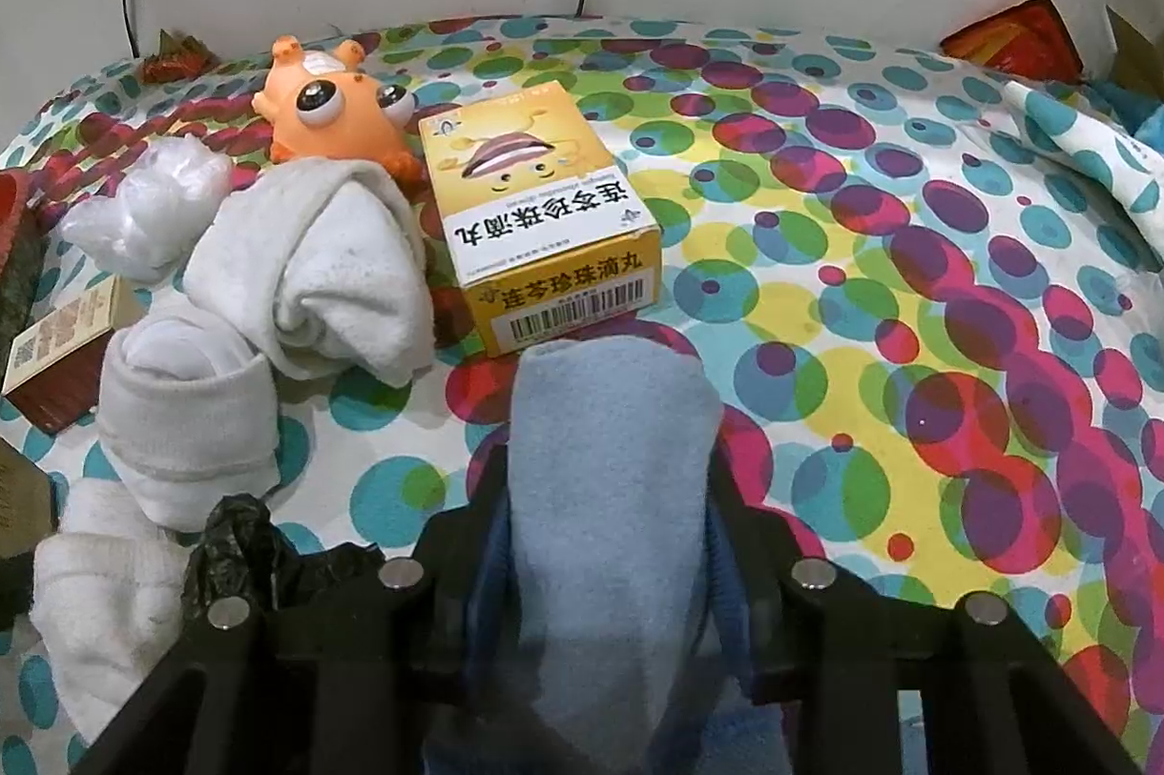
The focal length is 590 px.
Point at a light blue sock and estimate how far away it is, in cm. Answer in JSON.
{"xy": [604, 729], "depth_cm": 7.7}
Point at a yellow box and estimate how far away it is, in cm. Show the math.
Pixel: (551, 238)
Edges: (447, 242), (628, 182)
Size in pixels = √((628 - 447)² + (242 - 182)²) = 191 px
Actual size ≈ 5.0 cm
Distance = focal length × actual size / size in pixels = 590 × 5.0 / 191 = 15.4 cm
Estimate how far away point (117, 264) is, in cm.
17.3
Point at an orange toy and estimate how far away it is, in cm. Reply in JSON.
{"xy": [318, 101], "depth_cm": 17.3}
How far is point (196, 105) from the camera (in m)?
0.290
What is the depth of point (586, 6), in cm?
29.7
